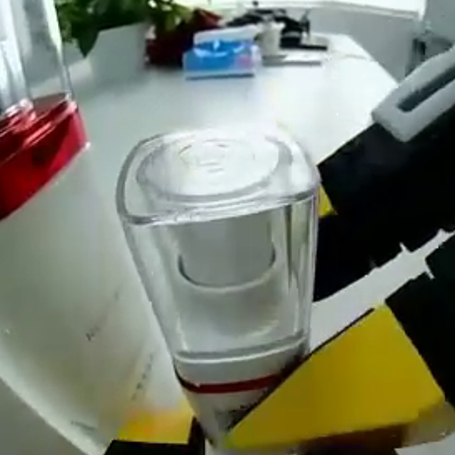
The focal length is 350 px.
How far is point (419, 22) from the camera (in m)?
1.481
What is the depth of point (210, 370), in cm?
6.4
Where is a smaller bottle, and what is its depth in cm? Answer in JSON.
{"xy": [217, 205], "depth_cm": 4.9}
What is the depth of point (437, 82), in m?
0.071
